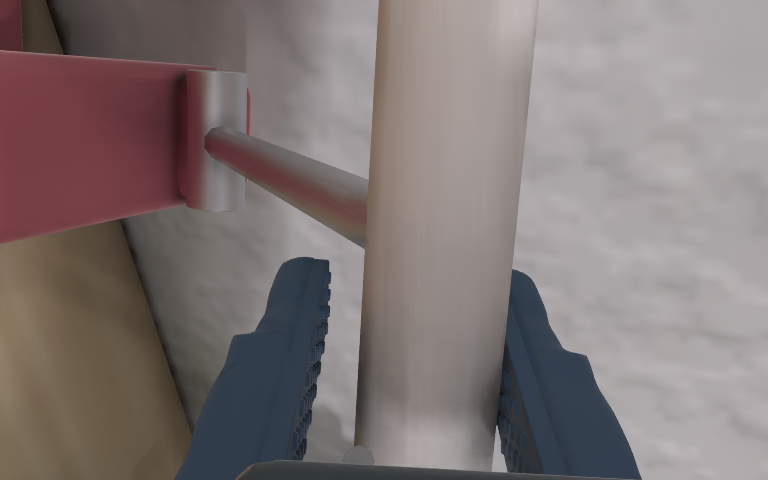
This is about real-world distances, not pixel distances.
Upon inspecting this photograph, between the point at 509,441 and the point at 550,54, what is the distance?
24.5 centimetres

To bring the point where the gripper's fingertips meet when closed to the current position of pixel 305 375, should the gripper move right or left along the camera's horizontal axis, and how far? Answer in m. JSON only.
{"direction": "left", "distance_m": 0.018}

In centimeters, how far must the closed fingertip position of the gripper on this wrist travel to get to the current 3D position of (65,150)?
13.8

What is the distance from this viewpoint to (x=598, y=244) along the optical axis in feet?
1.232

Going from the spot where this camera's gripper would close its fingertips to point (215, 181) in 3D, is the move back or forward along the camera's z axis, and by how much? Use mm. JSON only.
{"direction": "forward", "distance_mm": 122}

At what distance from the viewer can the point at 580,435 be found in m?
0.106

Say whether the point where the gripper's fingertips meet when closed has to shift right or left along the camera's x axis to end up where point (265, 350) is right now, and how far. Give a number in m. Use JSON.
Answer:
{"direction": "left", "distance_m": 0.025}

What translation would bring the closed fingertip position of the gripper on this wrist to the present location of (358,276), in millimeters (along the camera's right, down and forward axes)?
(-21, 10, 282)

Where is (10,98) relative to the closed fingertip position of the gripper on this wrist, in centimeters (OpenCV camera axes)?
(-11.7, -5.6, 4.9)

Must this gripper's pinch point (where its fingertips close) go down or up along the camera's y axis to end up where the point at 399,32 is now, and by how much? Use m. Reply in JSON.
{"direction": "up", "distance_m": 0.045}

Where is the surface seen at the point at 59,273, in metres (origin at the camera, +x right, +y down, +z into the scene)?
(-0.204, 0.021, 0.455)

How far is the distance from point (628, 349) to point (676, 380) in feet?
0.104

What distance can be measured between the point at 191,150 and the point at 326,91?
114mm

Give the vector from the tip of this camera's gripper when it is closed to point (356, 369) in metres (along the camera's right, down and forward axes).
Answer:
(-0.024, 0.076, 0.331)

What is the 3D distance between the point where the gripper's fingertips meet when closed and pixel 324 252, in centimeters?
28.5

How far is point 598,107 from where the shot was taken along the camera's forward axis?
0.336m

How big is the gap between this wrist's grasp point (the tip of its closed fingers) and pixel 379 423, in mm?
49

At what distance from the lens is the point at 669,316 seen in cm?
38.3

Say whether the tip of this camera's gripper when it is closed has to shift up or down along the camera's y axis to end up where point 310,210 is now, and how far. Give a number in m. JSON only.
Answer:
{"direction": "up", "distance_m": 0.020}

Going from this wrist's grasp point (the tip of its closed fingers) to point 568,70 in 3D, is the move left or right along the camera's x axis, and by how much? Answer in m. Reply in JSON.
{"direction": "right", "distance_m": 0.080}
